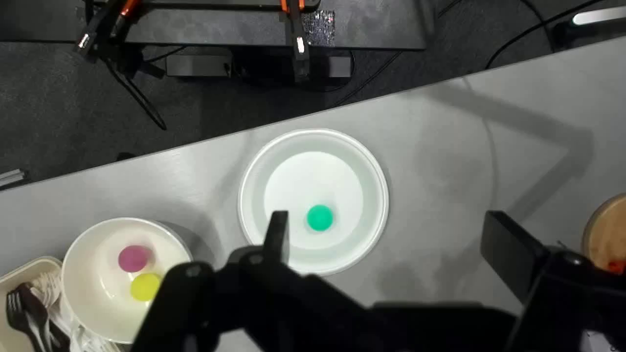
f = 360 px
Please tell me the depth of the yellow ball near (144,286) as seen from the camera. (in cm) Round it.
53
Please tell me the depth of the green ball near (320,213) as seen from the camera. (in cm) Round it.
53
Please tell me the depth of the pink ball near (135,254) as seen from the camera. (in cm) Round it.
52
